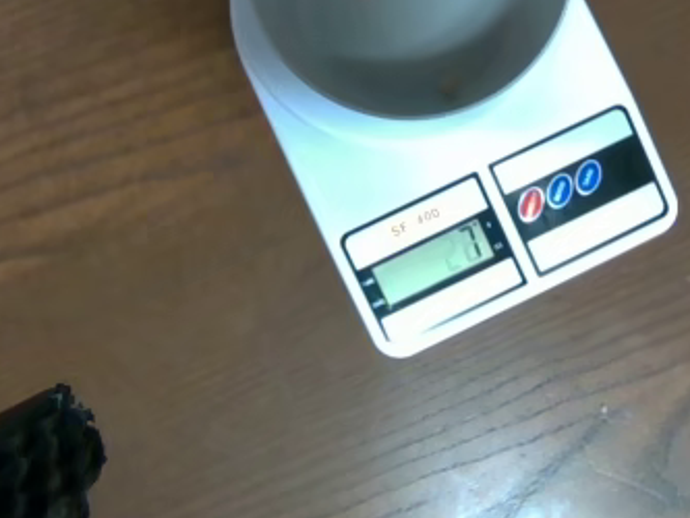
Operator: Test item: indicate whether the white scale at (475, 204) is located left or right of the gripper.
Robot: Right
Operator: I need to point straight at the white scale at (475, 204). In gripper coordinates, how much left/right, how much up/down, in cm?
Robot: Right: 2.6 centimeters, down: 6.1 centimeters
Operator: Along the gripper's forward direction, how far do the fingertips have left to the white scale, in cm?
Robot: ~19.8 centimeters
